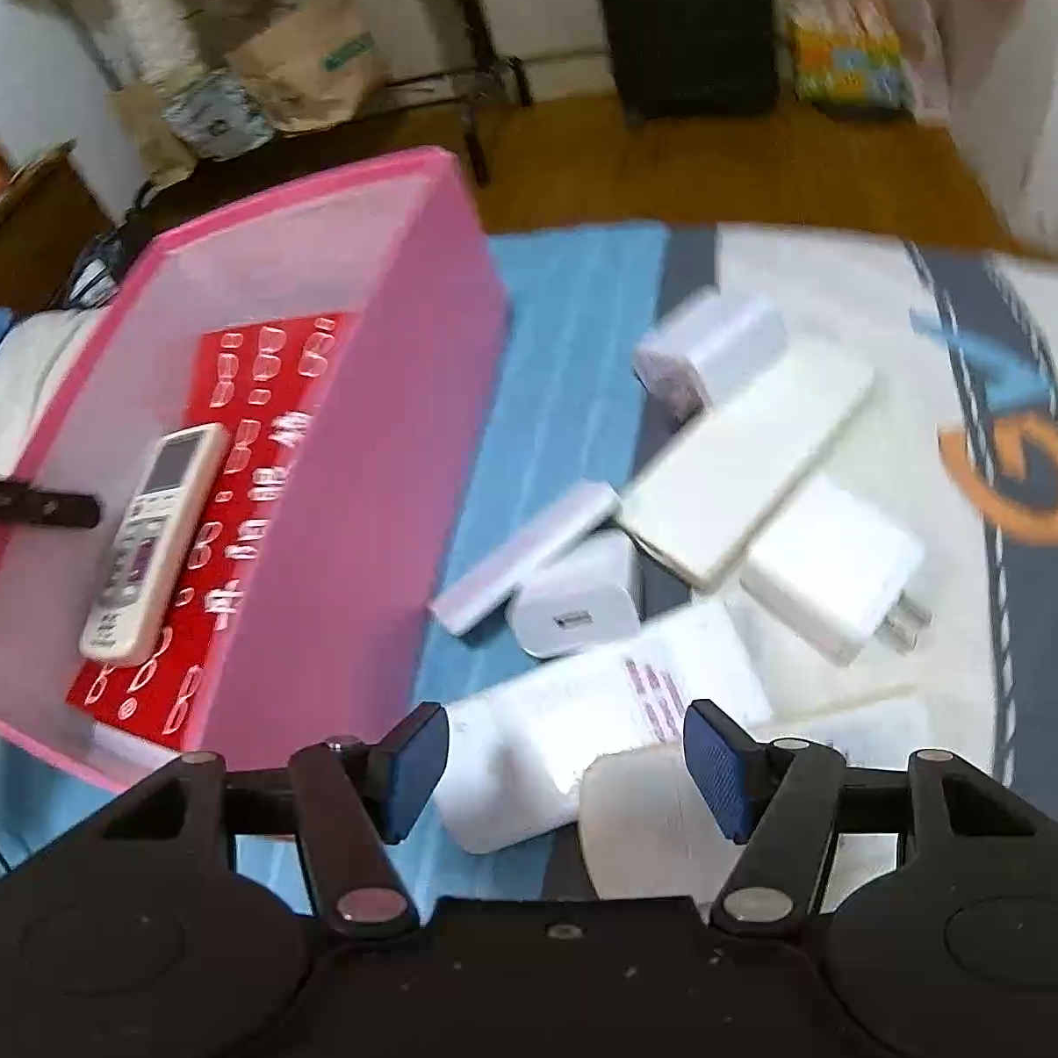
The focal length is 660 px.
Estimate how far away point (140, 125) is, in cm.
107.0
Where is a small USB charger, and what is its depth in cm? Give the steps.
Pixel: (573, 605)
Opposite edges: (508, 620), (637, 577)
Apparent size = √((637 − 508)² + (620 − 577)²) = 136 px
Real size ≈ 4.8 cm
Depth = focal length × real size / apparent size = 660 × 4.8 / 136 = 23.3 cm
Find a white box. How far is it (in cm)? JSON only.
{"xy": [599, 719], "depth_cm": 21.7}
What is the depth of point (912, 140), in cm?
107.5
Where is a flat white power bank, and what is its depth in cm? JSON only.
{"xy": [749, 469], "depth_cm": 25.5}
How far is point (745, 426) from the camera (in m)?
0.266
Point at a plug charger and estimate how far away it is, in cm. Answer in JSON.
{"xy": [832, 574], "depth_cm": 21.6}
